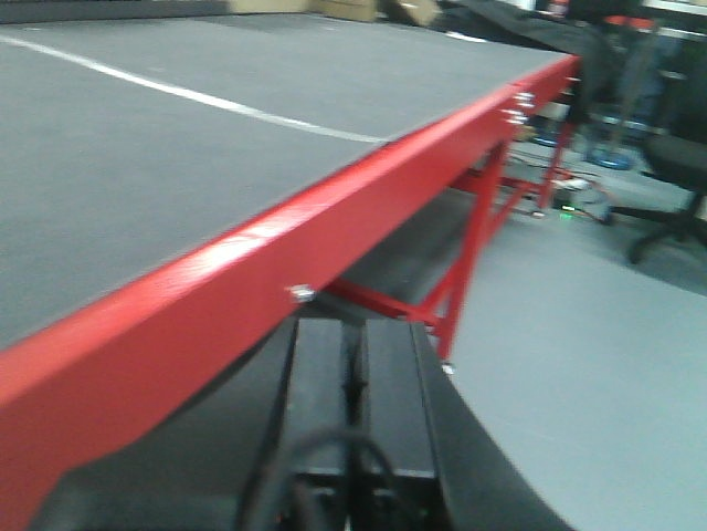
Depth to the point at 640,347, please.
A) 311.0cm
B) 118.7cm
C) 192.1cm
=> C
Say the depth of the point at 272,392.
A) 9.0cm
B) 18.7cm
=> A
Which has more distance from the camera: the point at 304,335 or the point at 132,157?
A) the point at 132,157
B) the point at 304,335
=> A
From the camera, how far is the point at 173,149?
A) 55.1cm
B) 25.7cm
C) 12.0cm
=> A
